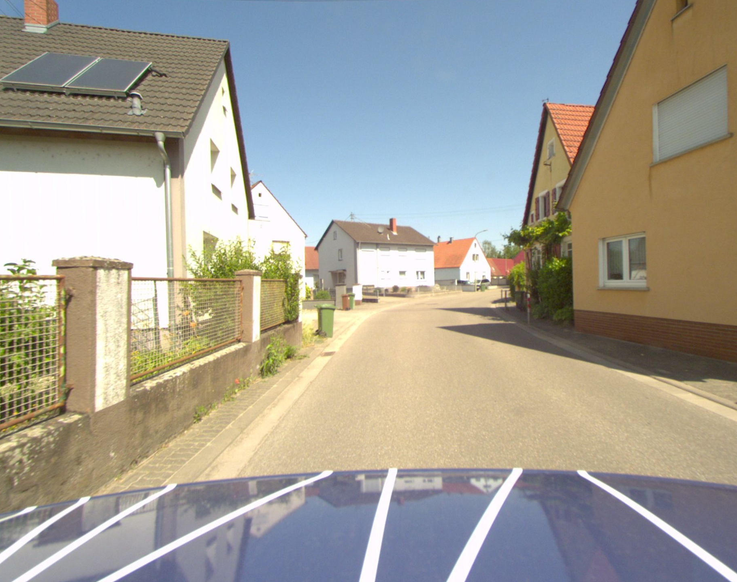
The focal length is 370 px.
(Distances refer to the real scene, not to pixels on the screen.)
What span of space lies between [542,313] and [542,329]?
1189mm

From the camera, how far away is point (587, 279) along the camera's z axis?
371 inches

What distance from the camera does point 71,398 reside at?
2.64m

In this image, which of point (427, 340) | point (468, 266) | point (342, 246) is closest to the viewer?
point (427, 340)

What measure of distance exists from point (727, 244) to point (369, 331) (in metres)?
9.26

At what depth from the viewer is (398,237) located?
153ft

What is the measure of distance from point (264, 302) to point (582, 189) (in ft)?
28.1

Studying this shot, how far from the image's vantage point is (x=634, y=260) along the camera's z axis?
834cm

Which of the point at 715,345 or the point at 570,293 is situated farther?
the point at 570,293

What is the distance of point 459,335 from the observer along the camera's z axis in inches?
446

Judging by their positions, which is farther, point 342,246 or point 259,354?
point 342,246

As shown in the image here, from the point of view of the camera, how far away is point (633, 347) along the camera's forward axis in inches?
312

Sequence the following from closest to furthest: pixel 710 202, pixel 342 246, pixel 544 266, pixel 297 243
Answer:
pixel 710 202
pixel 544 266
pixel 297 243
pixel 342 246

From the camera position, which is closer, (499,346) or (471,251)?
(499,346)

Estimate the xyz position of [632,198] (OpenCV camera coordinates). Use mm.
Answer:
(5923, -2076, 7836)

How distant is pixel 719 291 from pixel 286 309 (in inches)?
320

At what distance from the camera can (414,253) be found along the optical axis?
46.2m

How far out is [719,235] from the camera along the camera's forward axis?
5.98 m

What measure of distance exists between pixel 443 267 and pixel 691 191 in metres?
53.9

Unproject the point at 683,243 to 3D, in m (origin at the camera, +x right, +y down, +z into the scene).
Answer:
(6.05, -0.90, 6.64)

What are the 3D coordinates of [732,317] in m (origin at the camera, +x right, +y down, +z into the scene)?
(6.17, 0.44, 5.83)

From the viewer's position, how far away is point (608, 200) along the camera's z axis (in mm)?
8527

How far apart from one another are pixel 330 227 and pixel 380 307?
2539 centimetres
